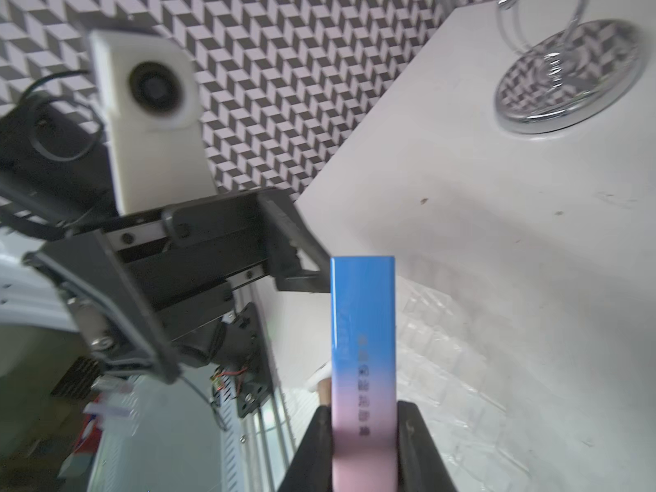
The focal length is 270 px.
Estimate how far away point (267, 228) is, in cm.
18.5
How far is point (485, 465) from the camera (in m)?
0.213
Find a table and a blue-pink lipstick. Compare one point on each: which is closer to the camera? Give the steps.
Table: pixel (532, 255), depth ≈ 26.4 cm
Blue-pink lipstick: pixel (363, 332), depth ≈ 7.8 cm
Compare the depths: 7.8 < 26.4
Closer to the camera: blue-pink lipstick
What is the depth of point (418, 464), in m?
0.064
